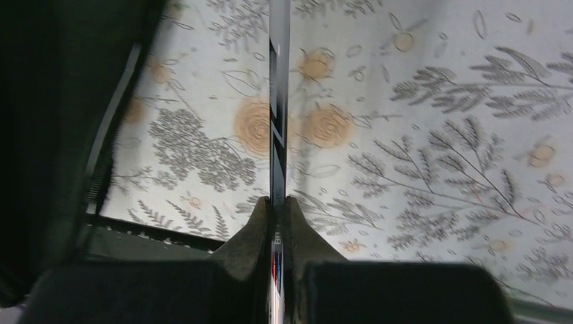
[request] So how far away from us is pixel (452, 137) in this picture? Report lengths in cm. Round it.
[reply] 18 centimetres.
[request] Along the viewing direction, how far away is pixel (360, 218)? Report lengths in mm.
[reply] 225 millimetres.
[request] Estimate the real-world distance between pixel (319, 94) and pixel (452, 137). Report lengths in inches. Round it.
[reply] 3 inches.
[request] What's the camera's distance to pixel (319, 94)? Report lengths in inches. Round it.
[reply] 7 inches.
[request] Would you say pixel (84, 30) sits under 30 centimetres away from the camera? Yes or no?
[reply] Yes.
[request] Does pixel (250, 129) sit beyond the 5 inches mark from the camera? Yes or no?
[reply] Yes.
